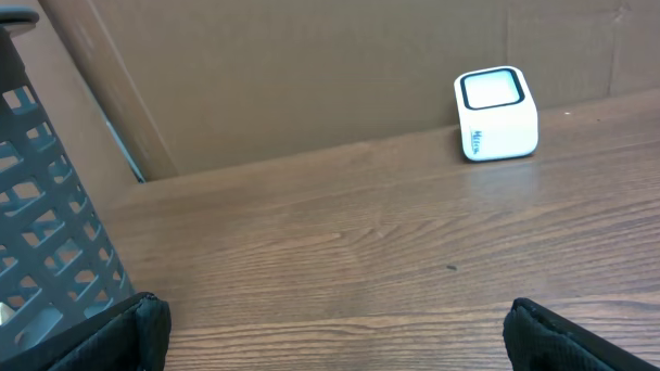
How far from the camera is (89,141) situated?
690 mm

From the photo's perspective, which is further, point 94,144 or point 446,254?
point 94,144

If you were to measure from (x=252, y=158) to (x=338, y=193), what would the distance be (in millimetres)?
287

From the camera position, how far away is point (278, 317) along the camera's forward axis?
0.32 meters

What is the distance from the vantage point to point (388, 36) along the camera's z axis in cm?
54.5

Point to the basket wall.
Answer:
(39, 243)

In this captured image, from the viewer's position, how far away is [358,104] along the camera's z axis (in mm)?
612

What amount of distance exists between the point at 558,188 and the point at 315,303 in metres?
0.29

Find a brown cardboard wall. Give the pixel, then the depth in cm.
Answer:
[312,69], 59.5 cm

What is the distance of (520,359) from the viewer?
0.09 meters

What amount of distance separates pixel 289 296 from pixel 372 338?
9.8cm

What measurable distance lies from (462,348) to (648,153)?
335 mm

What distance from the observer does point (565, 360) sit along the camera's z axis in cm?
7.1

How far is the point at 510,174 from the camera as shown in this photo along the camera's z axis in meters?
0.42

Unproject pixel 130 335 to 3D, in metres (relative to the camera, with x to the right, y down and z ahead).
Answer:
(-0.047, 0.035, 0.082)

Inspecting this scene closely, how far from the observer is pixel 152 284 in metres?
0.42

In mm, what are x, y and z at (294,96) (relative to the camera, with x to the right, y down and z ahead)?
(-62, -158, 626)

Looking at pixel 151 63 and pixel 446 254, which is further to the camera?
pixel 151 63

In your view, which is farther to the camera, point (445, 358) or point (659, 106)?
point (659, 106)
